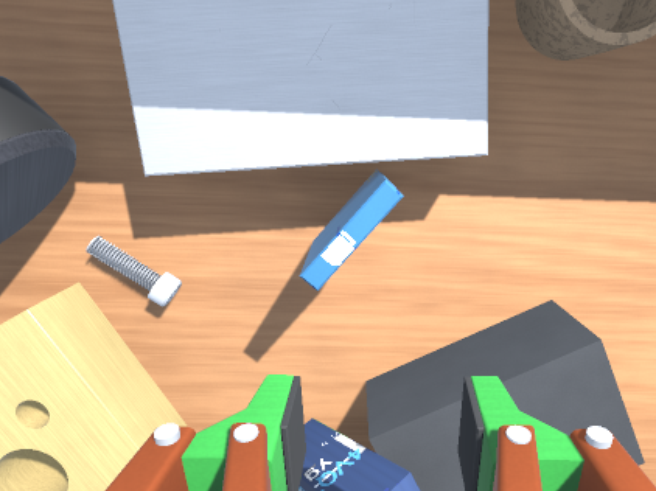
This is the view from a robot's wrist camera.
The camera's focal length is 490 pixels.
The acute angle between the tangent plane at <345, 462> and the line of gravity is 0 deg.
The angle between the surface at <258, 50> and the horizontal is 0 deg.
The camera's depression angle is 78 deg.
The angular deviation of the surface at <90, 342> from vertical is 0 deg.
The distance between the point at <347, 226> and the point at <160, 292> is 4 in.
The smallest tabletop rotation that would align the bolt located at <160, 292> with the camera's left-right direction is 35 deg.
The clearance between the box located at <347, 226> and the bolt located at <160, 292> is 3 in.
